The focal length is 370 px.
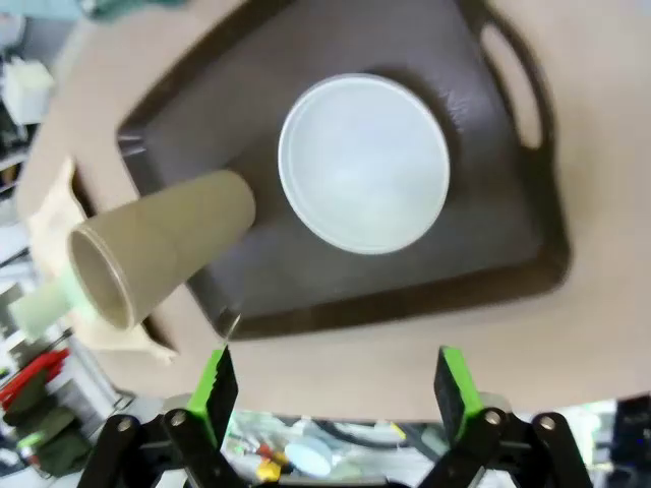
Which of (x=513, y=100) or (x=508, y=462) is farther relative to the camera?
(x=513, y=100)

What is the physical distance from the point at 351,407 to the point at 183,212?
0.309 meters

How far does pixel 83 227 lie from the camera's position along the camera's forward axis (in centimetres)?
21.0

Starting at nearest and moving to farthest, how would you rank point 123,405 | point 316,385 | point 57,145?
point 316,385
point 57,145
point 123,405

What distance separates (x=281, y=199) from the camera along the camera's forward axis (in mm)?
332

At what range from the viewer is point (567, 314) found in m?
0.261

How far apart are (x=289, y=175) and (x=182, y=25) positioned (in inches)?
8.10

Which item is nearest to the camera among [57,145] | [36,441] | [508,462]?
[508,462]

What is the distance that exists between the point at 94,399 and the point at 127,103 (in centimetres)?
428.2

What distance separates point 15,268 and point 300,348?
3.928 metres

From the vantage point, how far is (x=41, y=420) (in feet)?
8.888

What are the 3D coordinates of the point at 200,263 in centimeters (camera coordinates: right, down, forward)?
(-10.3, 1.0, 29.1)

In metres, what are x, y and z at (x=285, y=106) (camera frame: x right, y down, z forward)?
(-0.034, -0.120, 0.288)

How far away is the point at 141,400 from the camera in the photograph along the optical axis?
333.4 centimetres

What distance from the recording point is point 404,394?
38.1 centimetres

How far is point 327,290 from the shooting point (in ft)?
1.170

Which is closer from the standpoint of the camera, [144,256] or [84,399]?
[144,256]

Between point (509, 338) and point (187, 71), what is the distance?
37.8cm

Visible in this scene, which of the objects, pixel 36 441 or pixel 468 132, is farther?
pixel 36 441

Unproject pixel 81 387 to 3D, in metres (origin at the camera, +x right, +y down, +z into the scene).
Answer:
(-2.731, 1.521, 3.293)

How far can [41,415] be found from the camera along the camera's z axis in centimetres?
274.9

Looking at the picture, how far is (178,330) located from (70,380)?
12.864 ft

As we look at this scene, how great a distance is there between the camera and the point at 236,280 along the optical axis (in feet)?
1.339
